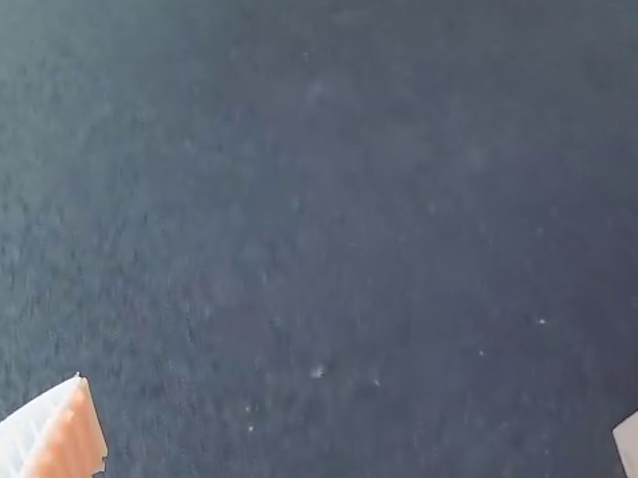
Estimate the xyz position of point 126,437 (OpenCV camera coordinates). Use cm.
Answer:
(-8.3, 8.2, 29.5)

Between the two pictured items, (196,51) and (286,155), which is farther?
(196,51)

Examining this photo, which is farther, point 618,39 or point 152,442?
point 618,39

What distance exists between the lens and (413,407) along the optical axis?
28.6 cm

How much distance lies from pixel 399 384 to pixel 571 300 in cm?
8.0

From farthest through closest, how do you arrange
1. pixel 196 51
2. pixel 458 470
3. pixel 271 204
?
pixel 196 51 > pixel 271 204 > pixel 458 470

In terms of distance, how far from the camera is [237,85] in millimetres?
361

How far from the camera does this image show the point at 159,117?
359 millimetres

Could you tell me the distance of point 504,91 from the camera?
34.1 cm

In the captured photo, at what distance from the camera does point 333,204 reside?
327 millimetres

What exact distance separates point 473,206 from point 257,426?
0.432 feet

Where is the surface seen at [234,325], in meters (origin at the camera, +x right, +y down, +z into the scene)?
(-0.036, 0.036, 0.309)

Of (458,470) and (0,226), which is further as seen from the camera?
(0,226)

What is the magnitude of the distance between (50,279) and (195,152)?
9.3cm

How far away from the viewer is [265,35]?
1.223 ft

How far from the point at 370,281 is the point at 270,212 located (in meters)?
0.055

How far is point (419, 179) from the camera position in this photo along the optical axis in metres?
0.327

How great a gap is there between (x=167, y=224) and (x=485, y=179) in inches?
5.71

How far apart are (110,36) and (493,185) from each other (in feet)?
0.746

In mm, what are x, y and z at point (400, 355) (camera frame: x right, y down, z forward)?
(33, 47, 295)

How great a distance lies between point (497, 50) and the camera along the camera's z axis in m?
0.352

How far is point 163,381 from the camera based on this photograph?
0.993ft

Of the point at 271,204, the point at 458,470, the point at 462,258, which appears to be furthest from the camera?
the point at 271,204
